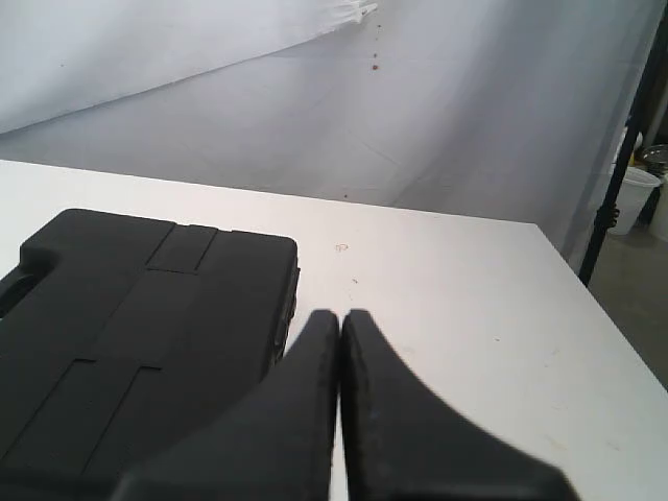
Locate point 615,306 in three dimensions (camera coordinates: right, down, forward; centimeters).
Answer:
(111.2, 30.1, 205.0)

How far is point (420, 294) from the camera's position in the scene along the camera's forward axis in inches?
20.63

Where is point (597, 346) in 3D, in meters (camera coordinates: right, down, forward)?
(0.247, 0.109, 0.486)

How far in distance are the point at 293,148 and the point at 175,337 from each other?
26.94 inches

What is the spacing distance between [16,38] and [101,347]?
0.76 metres

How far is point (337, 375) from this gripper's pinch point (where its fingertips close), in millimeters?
20

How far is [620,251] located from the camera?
8.286 ft

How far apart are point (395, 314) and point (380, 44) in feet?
1.88

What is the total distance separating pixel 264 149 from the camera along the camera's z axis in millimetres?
977

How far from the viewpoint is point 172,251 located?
426 millimetres

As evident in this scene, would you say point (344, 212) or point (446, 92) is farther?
point (446, 92)

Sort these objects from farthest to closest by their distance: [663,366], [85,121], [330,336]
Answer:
1. [663,366]
2. [85,121]
3. [330,336]

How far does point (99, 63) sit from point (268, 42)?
288mm

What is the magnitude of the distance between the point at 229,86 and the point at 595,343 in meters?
0.70

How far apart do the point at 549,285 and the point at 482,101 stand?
47.1 cm

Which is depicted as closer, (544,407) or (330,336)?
(330,336)

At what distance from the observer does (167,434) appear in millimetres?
269

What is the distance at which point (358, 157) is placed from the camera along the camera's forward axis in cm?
99.3

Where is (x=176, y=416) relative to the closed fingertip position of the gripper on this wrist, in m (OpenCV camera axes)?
(-0.086, 0.067, 0.159)

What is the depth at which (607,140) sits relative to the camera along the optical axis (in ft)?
3.15

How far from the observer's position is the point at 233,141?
96.6 cm

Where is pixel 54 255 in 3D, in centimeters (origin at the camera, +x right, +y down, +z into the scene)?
(-21.4, 1.9, 39.8)

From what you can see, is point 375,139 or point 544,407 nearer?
point 544,407

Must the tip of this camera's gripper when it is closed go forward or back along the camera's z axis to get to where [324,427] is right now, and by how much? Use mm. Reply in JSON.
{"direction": "back", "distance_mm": 50}

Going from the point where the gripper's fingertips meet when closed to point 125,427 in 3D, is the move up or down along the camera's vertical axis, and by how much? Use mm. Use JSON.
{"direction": "down", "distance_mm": 69}

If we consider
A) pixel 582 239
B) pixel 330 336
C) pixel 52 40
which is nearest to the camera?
pixel 330 336

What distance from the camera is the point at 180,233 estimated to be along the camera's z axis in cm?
45.4
